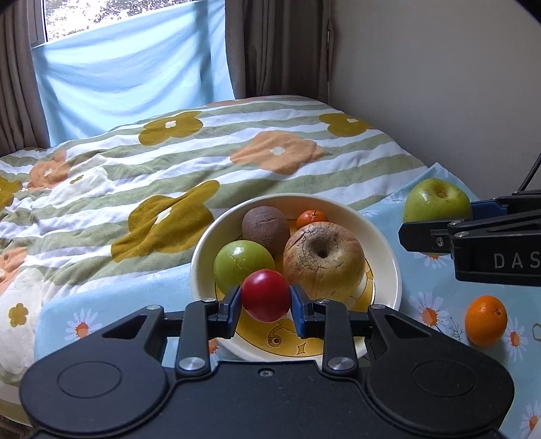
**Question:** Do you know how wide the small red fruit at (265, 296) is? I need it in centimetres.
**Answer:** The small red fruit at (265, 296): about 2.8 cm.

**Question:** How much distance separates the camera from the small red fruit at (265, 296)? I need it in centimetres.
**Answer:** The small red fruit at (265, 296) sits about 13.6 cm away.

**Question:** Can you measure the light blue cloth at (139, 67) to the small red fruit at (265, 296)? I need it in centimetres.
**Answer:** Approximately 143.8 cm.

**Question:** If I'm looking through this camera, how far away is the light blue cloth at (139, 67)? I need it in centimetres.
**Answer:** It's about 100.3 cm away.

